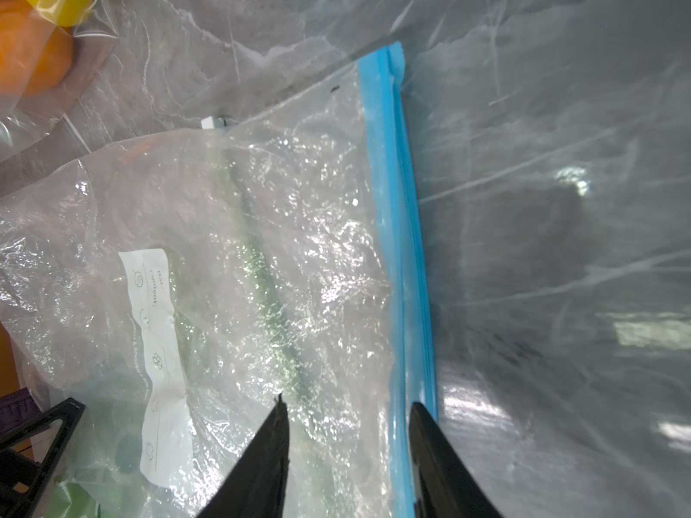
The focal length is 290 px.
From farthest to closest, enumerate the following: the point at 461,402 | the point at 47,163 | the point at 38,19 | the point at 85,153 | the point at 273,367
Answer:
the point at 47,163
the point at 85,153
the point at 38,19
the point at 273,367
the point at 461,402

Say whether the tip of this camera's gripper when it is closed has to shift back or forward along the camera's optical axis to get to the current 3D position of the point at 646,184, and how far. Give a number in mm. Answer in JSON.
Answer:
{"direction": "back", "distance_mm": 19}

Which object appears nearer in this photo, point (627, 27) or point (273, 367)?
point (627, 27)

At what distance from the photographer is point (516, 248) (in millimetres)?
95

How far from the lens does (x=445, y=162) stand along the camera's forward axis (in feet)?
0.34

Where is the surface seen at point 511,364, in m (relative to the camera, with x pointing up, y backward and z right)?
(-0.034, -0.101, 0.058)

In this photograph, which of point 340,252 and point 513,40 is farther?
point 340,252

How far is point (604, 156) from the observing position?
0.08 m

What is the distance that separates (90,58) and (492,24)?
0.987 ft

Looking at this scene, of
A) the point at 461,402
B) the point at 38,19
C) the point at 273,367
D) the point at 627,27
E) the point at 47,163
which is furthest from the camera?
the point at 47,163

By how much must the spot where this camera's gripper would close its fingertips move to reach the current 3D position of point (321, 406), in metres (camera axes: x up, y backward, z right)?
(-0.021, -0.052, -0.014)

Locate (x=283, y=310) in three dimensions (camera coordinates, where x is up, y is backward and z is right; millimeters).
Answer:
(-24, -149, -31)

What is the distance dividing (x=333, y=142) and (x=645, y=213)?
10.5cm

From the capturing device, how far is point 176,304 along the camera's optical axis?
0.18 m

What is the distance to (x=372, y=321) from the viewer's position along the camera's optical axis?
0.413ft

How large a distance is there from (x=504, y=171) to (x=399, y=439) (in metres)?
0.11

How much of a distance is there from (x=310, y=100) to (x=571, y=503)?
171 millimetres

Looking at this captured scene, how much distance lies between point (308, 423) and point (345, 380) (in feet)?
0.12

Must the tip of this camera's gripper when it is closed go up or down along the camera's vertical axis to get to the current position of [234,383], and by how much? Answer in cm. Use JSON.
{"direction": "down", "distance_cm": 1.9}

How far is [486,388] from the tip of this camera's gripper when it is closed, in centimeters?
5.1

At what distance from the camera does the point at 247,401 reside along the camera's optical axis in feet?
0.55

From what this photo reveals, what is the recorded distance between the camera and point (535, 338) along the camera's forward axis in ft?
0.32

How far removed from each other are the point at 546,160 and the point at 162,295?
8.42 inches

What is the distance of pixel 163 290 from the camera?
19.0 cm

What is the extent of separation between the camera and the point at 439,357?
0.11 m

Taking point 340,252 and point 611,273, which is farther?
point 340,252

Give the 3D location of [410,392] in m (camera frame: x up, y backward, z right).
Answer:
(-0.051, -0.119, 0.027)
